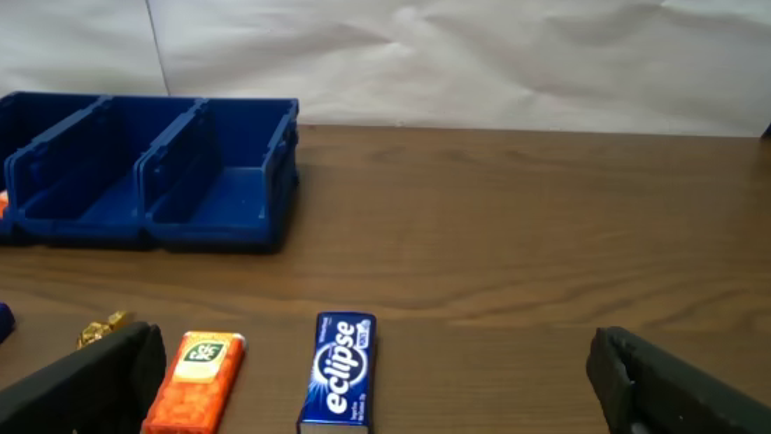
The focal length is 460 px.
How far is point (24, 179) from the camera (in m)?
0.35
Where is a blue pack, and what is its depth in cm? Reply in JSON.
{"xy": [337, 399], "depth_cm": 24.0}
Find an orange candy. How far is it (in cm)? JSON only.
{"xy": [192, 396], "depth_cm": 24.8}
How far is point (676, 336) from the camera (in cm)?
31.6
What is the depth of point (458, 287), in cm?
35.2
